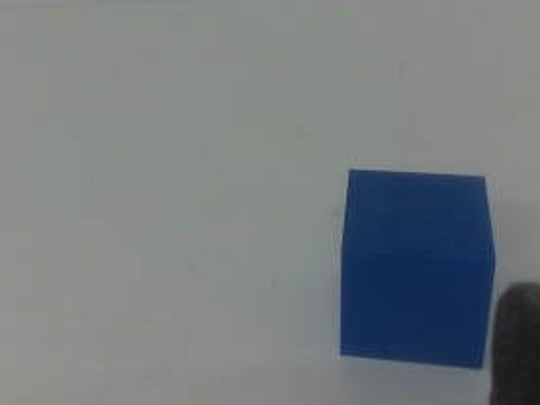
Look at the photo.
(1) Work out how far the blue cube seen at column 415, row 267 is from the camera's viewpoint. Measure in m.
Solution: From the viewpoint of this photo, the blue cube seen at column 415, row 267 is 0.303 meters away.
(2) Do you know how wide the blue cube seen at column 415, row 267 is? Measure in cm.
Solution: The span of the blue cube seen at column 415, row 267 from edge to edge is 5.0 centimeters.
